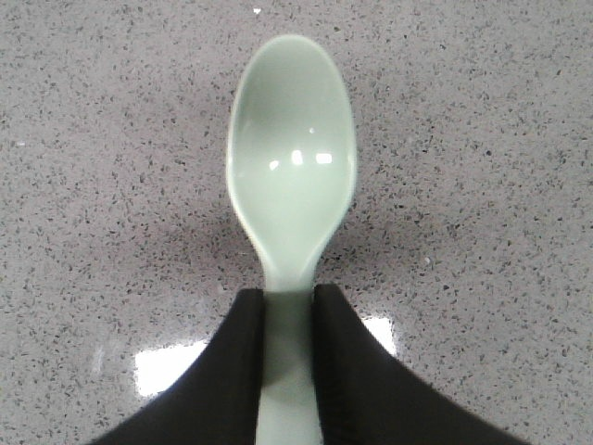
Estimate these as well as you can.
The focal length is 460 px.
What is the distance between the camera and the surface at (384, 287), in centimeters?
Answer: 25.9 cm.
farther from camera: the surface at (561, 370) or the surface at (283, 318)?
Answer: The surface at (561, 370).
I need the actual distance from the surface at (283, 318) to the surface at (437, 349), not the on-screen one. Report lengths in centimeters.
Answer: 17.4 cm.
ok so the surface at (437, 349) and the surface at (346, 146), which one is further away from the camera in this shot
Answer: The surface at (437, 349).
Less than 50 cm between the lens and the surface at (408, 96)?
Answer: Yep.
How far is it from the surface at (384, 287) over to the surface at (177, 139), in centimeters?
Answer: 14.6 cm.
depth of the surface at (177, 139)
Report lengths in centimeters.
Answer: 26.7 cm.
